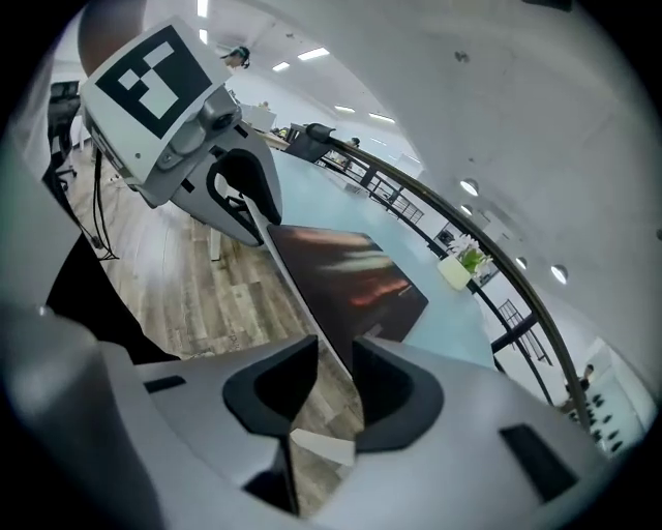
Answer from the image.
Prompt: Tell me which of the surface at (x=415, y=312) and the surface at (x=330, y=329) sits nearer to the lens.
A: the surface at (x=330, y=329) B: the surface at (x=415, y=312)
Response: A

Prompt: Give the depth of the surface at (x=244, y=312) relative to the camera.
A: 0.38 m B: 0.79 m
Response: B

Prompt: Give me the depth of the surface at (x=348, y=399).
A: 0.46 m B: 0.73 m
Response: B

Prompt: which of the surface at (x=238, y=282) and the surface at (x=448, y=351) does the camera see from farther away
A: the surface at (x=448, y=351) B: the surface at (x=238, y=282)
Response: B

